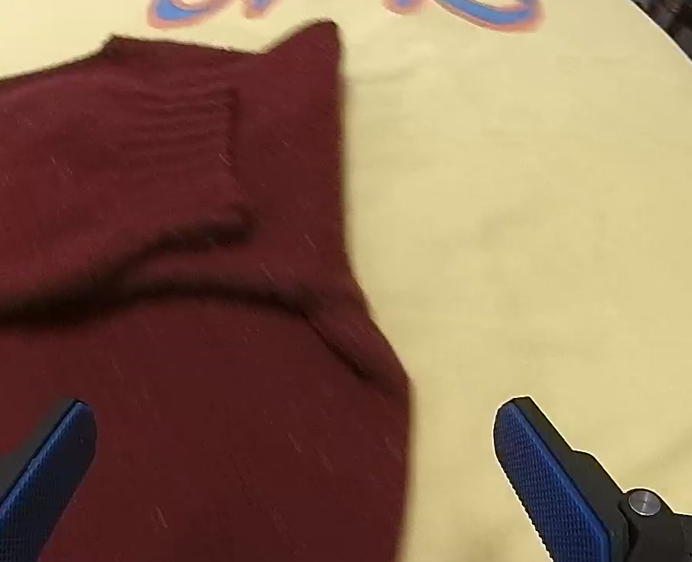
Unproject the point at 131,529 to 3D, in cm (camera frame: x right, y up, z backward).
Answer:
(-8.4, -10.2, -16.0)

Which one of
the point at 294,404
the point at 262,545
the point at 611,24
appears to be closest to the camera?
the point at 262,545

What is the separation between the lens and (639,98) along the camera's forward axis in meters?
0.31

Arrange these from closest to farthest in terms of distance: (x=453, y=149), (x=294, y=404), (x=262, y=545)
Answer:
(x=262, y=545) < (x=294, y=404) < (x=453, y=149)

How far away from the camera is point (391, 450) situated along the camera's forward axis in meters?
0.18

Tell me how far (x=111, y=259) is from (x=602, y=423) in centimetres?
24.3

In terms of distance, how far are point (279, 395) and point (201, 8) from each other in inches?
12.55

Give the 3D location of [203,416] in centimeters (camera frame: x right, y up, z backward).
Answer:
(-5.7, -5.6, -18.5)

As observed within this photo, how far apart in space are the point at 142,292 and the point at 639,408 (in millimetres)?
247

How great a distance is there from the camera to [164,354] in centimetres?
19.4

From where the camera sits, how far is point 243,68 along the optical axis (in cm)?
26.8

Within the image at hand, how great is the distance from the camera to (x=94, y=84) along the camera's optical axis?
263 millimetres

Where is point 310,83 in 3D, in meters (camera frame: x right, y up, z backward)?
(-0.019, 0.114, -0.258)

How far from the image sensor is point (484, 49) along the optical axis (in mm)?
314

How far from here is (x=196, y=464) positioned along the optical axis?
0.18 metres

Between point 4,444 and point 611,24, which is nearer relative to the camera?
point 4,444

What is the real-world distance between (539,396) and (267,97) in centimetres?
21.3

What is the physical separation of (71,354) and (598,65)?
41.9cm

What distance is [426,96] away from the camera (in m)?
0.28

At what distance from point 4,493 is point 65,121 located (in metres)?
0.26

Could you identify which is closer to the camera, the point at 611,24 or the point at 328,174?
the point at 328,174

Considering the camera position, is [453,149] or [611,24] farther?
[611,24]

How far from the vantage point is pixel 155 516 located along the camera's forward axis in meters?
0.16
